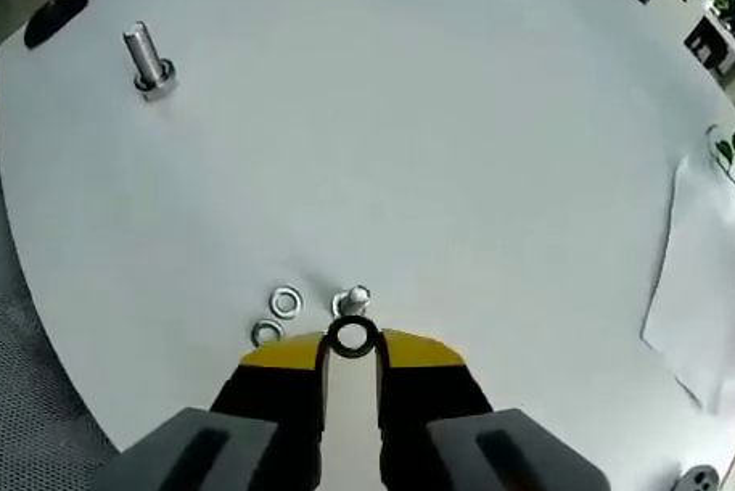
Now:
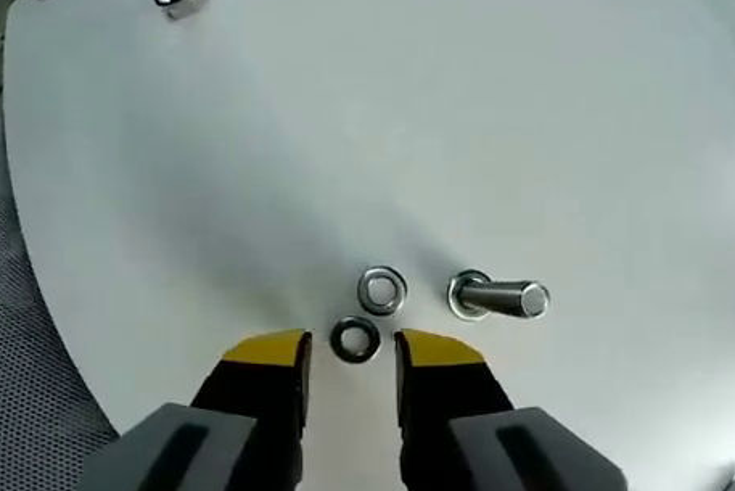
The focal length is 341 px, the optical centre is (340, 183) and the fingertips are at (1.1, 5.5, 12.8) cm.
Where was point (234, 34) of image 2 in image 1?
[193, 119]
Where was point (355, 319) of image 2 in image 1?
[268, 322]
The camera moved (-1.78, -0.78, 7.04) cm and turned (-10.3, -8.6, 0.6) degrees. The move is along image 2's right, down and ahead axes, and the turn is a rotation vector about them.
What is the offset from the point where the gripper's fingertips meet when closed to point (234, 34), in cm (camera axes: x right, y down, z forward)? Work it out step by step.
Same point in image 1: (193, 119)
Lens distortion: too large to triangulate
Depth ≈ 17.2 cm
Right of the camera ≈ -6.0 cm
Down from the camera ≈ -8.4 cm
From the fingertips = (right, down, depth) − fingertips = (-6.0, -8.4, 17.2) − (1.1, 5.5, 12.8) = (-7.1, -13.9, 4.4) cm
Is that point where the fingertips would close? no
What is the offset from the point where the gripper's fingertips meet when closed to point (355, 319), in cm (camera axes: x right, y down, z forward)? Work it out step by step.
Same point in image 1: (268, 322)
Lens distortion: too large to triangulate
Depth ≈ 12.5 cm
Right of the camera ≈ 0.6 cm
Down from the camera ≈ 5.3 cm
From the fingertips = (right, down, depth) − fingertips = (0.6, 5.3, 12.5) − (1.1, 5.5, 12.8) = (-0.5, -0.2, -0.3) cm
Is that point where the fingertips would close? yes
